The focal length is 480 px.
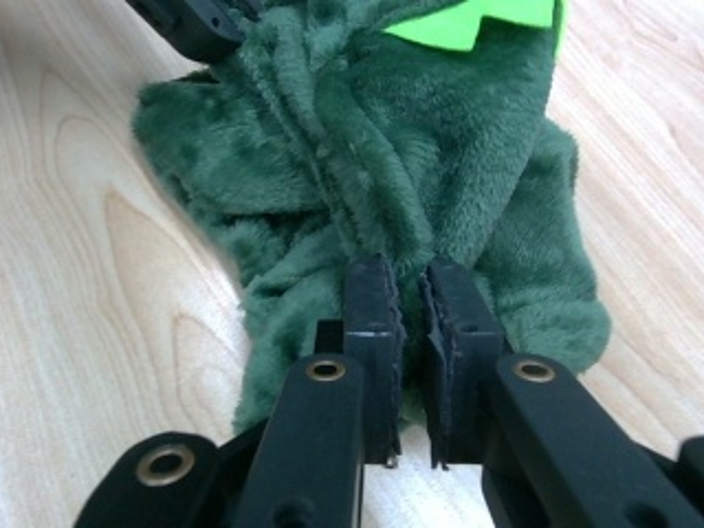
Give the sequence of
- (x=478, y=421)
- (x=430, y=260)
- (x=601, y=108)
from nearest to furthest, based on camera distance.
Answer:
1. (x=478, y=421)
2. (x=430, y=260)
3. (x=601, y=108)

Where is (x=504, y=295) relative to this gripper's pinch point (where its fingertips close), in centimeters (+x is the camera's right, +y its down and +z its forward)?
(3.0, 0.0, 1.6)

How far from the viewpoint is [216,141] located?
6.03 inches

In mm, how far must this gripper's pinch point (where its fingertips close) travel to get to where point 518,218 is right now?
43

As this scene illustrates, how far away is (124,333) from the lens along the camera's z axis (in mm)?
154

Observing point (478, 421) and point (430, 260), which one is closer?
point (478, 421)

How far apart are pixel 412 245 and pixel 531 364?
0.038m

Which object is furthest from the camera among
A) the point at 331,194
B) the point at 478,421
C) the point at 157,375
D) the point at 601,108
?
the point at 601,108

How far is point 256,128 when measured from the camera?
0.153 meters

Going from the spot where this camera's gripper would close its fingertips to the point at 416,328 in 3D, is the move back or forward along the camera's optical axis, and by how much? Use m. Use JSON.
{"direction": "back", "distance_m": 0.019}

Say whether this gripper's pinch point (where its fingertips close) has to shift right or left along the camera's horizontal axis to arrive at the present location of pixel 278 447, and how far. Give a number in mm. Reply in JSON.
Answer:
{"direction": "left", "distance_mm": 20}

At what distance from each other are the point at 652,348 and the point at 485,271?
8.6 centimetres

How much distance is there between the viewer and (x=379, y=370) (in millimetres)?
76

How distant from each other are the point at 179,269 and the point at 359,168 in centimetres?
8.8

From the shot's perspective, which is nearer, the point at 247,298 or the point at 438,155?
the point at 438,155

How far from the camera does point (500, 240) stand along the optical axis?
0.128m

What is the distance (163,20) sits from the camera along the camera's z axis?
0.152 m

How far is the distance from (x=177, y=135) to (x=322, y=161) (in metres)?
0.065

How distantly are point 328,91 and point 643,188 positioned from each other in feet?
0.507

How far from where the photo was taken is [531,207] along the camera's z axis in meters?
0.129

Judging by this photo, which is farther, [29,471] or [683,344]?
[683,344]

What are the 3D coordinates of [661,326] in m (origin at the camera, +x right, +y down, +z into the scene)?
(0.114, 0.023, 0.173)

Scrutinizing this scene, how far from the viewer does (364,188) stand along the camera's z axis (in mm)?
106

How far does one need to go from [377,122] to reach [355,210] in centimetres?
2.1

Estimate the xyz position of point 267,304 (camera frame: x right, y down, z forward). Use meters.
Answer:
(-0.025, 0.012, 0.143)

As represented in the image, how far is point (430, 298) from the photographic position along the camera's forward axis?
90 millimetres

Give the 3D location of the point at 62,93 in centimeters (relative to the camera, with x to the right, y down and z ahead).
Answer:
(-11.7, -6.9, 19.4)
